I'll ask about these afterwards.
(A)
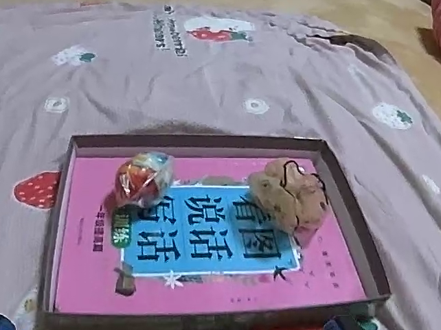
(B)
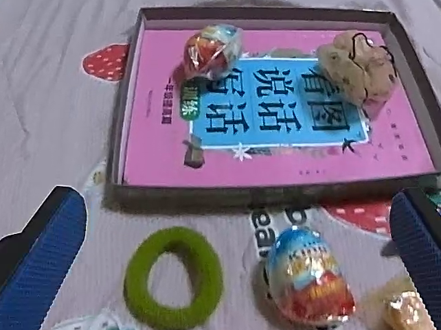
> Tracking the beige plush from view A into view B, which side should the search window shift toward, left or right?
Right
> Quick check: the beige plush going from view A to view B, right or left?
Right
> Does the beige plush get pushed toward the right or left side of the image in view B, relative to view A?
Right
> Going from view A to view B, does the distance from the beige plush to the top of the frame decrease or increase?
Decrease
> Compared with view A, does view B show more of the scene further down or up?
Down
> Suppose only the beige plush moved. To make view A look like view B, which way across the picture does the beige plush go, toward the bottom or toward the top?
Toward the top
